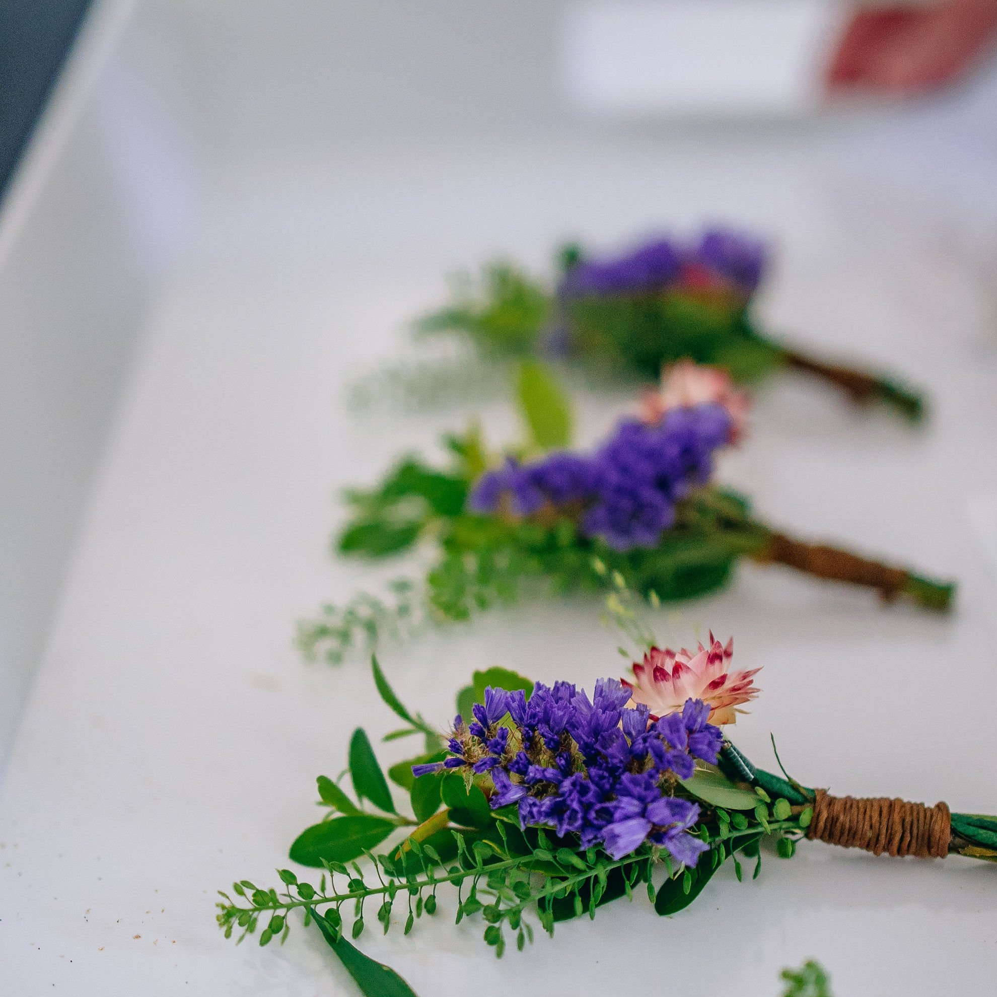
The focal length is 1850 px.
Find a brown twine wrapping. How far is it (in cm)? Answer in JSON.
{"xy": [881, 824], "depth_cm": 31.2}
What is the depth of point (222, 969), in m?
0.302
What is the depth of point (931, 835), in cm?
31.2
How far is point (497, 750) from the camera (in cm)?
29.0
